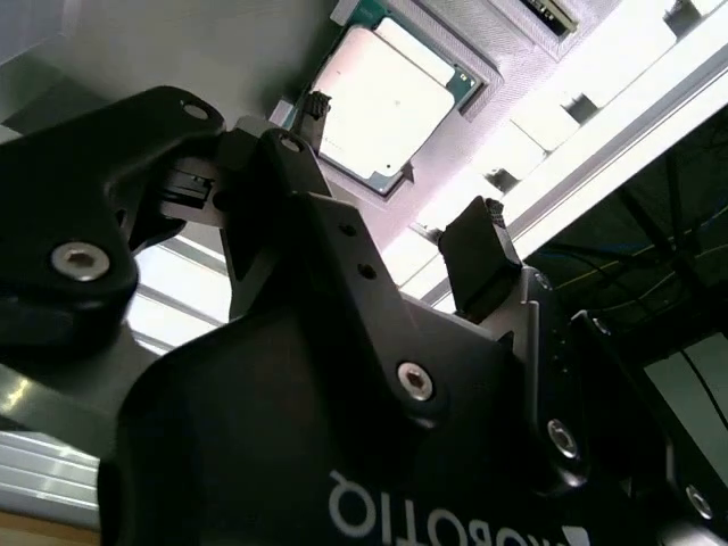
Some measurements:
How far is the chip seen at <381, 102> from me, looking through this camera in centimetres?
16.0cm.
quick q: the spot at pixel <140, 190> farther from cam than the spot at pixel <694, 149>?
No.
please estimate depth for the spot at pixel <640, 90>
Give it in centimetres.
16.9cm.
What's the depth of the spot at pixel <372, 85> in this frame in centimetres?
15.7cm.
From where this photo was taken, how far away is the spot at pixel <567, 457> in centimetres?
7.4cm.
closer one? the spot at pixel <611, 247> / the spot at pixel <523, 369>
The spot at pixel <523, 369>.
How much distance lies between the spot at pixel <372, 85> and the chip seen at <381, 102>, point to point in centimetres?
0.7cm.
